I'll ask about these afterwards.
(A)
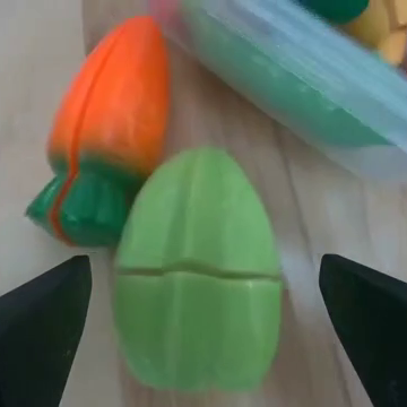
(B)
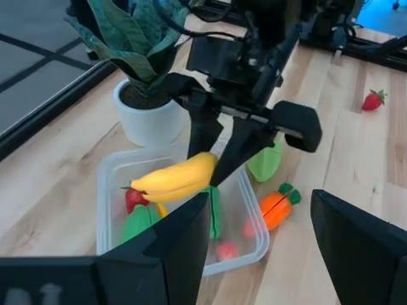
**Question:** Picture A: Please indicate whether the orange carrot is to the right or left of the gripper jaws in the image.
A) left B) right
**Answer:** A

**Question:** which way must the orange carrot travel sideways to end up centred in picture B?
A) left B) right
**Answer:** A

